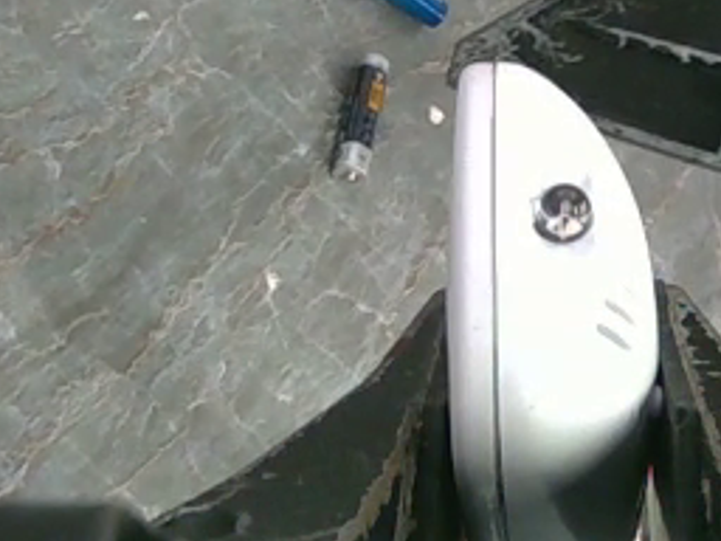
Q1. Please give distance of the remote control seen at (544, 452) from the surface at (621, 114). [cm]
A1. My estimate is 16.9 centimetres.

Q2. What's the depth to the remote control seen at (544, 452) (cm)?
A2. Close to 10.1 centimetres.

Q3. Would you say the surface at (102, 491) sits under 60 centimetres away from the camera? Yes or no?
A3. Yes.

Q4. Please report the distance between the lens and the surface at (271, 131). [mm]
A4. Approximately 308 millimetres.

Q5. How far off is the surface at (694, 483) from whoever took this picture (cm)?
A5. About 9.2 centimetres.

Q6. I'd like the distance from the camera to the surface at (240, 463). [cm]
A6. I'd estimate 27.6 centimetres.

